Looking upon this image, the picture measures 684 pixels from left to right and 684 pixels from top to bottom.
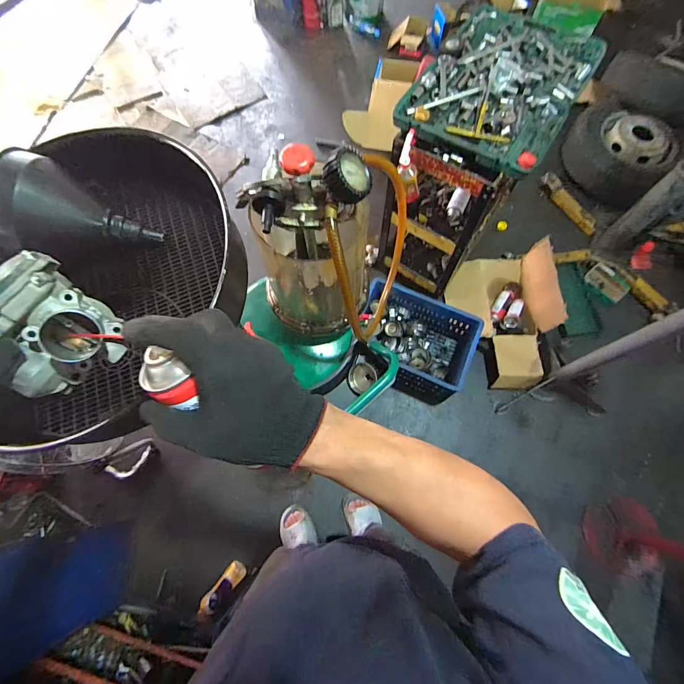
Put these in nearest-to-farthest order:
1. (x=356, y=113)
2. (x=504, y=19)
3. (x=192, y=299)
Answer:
(x=192, y=299) < (x=504, y=19) < (x=356, y=113)

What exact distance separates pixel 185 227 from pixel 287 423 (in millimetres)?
387

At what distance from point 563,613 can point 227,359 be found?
30.9cm

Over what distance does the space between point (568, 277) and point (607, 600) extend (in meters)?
1.525

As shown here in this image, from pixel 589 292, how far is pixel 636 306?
0.699 feet

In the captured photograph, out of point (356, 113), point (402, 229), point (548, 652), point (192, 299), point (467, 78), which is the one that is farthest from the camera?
point (356, 113)

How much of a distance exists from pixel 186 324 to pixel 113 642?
134.1cm

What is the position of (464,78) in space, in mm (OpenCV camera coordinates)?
(411, -885, 1200)

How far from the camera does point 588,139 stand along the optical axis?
2116mm

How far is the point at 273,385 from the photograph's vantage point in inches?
11.21

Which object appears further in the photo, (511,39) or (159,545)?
(159,545)

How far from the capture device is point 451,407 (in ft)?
5.387

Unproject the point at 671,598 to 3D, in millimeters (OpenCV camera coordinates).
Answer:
(1290, 1004, 1398)

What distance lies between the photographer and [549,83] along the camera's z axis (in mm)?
1192

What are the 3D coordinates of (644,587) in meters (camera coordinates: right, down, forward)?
(1.171, 0.953, 1.383)

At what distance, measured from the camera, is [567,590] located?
0.895 feet

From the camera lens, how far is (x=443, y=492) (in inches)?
12.46

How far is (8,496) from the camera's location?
1.442m

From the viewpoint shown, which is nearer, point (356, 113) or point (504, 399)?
point (504, 399)

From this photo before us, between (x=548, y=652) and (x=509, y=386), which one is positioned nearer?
(x=548, y=652)

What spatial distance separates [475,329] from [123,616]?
5.568ft

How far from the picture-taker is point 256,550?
1.423m

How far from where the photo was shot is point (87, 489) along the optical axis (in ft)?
5.079
